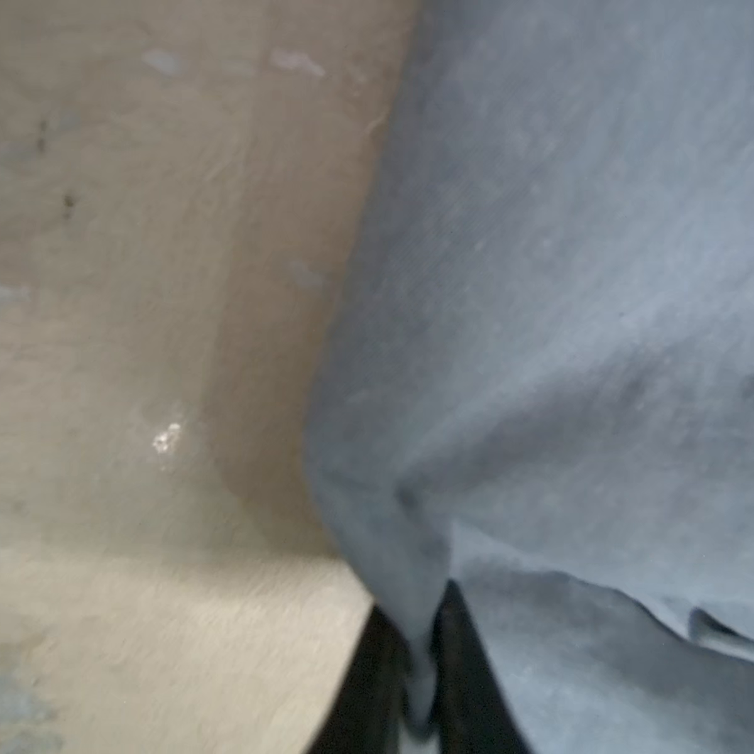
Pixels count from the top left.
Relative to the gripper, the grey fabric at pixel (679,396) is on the right.
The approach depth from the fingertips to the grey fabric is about 1.4 cm.
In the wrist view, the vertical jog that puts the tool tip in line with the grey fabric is 4.2 cm up.
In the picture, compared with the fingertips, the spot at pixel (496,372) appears higher.
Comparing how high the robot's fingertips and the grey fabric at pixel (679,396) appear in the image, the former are lower.
